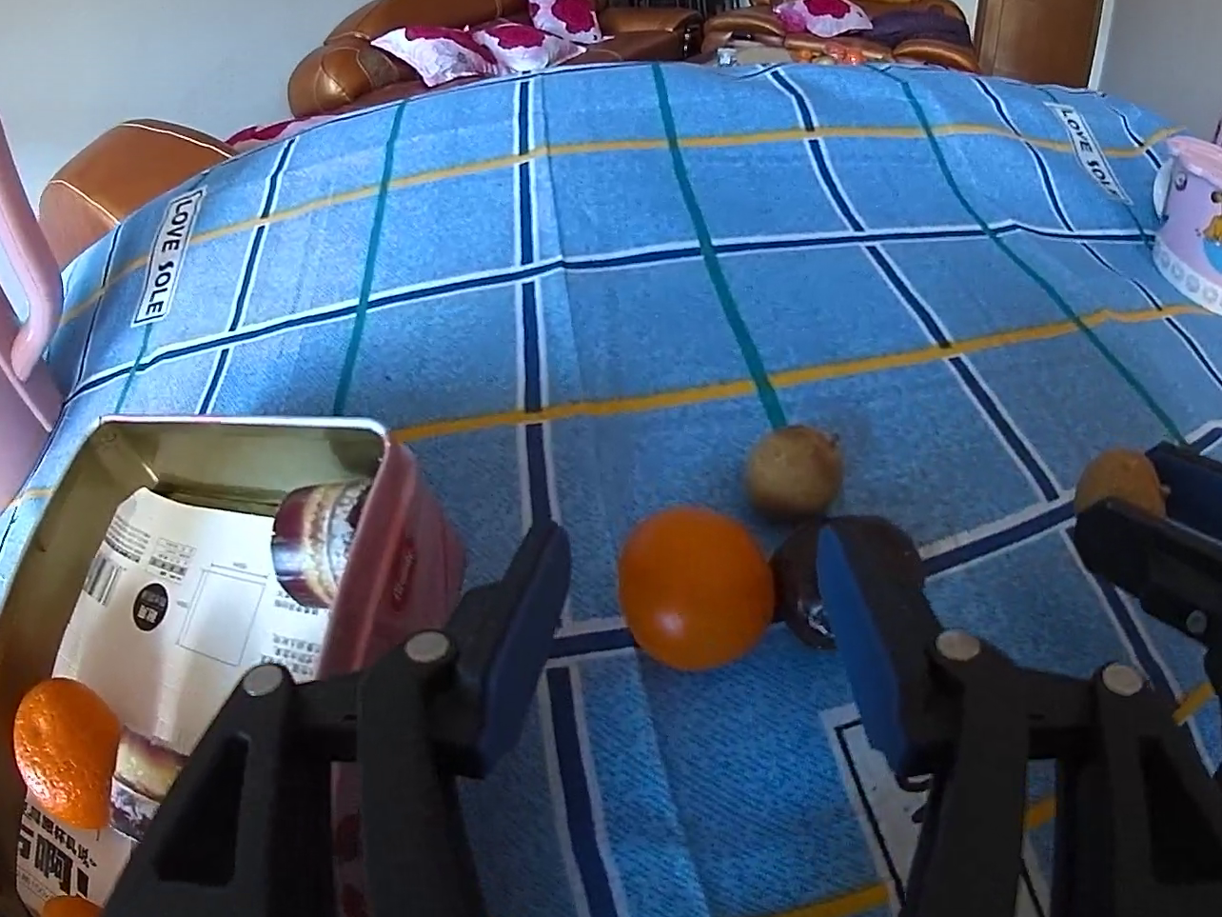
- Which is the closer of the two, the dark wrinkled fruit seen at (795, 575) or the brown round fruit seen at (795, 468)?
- The dark wrinkled fruit
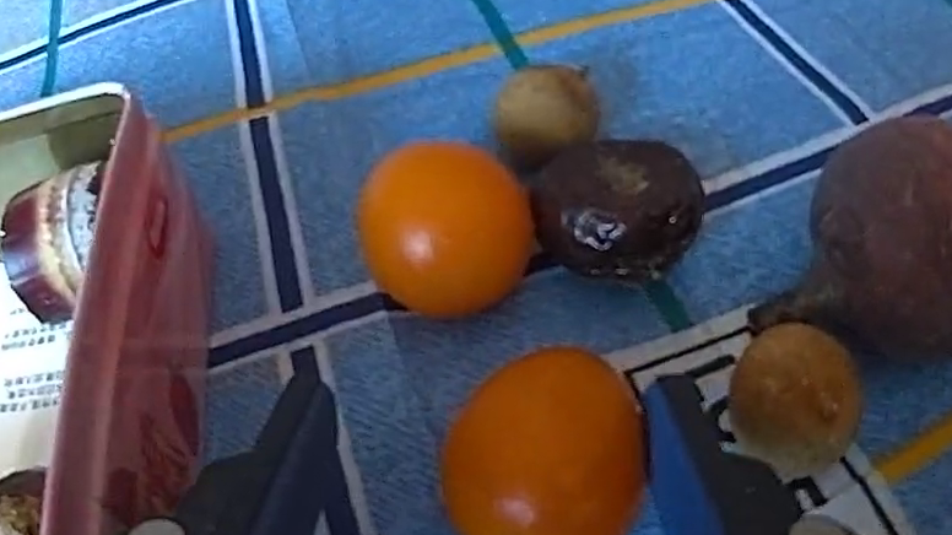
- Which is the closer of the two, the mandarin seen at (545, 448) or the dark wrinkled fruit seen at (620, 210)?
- The mandarin
